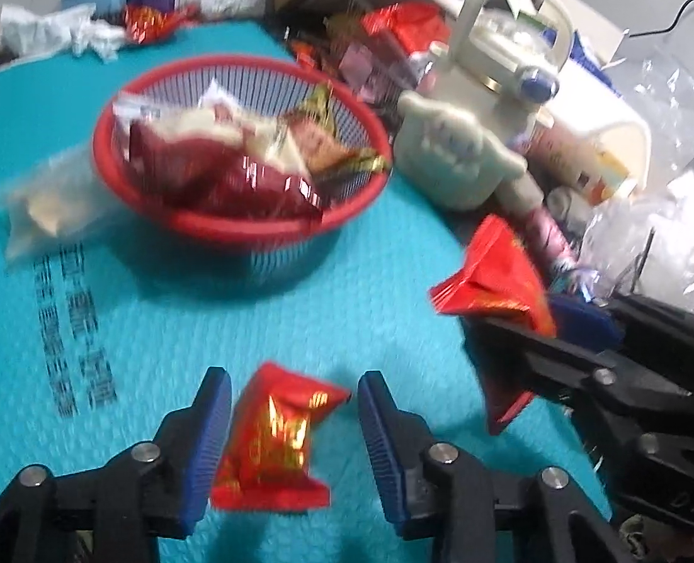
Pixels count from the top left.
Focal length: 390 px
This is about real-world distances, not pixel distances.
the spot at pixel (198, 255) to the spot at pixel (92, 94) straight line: 21.4 cm
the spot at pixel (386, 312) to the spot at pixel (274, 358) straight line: 7.4 cm
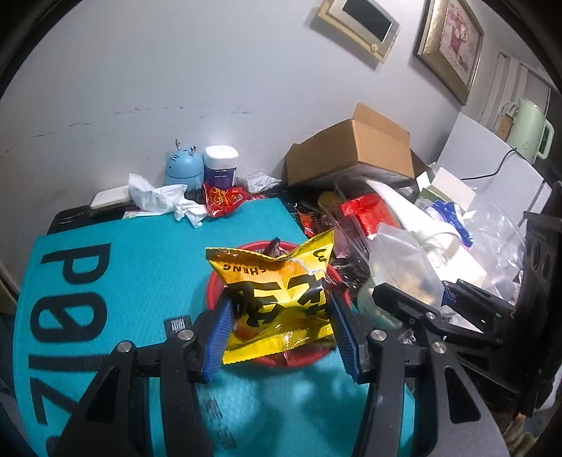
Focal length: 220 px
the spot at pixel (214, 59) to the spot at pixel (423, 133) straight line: 81.1 cm
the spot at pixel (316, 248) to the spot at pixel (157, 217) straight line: 35.6 cm
